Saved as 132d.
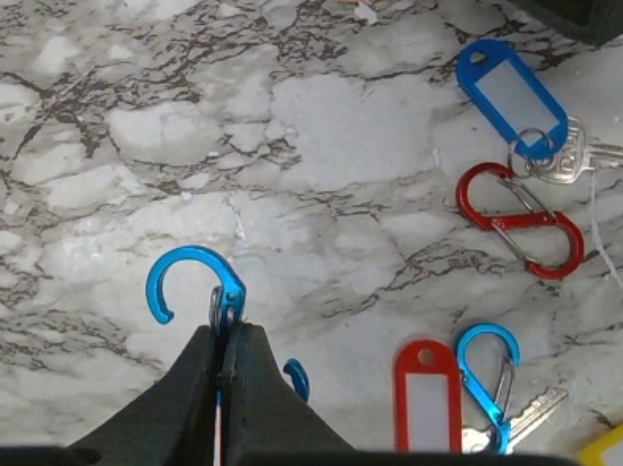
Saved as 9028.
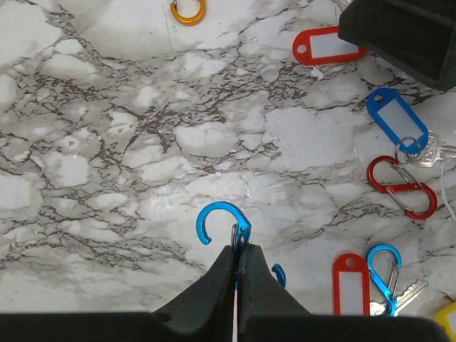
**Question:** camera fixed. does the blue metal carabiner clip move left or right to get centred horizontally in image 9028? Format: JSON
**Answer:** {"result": "left"}

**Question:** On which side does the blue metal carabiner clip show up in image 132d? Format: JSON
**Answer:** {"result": "right"}

